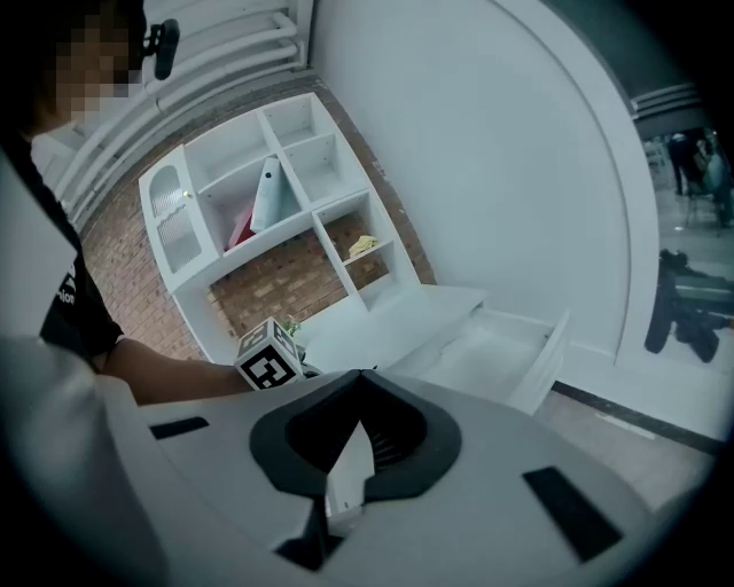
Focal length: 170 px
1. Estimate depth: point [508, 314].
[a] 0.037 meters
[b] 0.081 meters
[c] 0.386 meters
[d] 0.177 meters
c
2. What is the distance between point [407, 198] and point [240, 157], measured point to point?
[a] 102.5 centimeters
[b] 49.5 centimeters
a
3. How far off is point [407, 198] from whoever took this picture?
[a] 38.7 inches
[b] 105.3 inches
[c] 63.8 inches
a
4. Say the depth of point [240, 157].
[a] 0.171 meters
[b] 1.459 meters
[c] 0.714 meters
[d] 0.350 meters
c
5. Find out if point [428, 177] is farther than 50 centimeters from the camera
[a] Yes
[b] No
a
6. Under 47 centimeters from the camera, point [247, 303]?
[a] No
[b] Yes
a
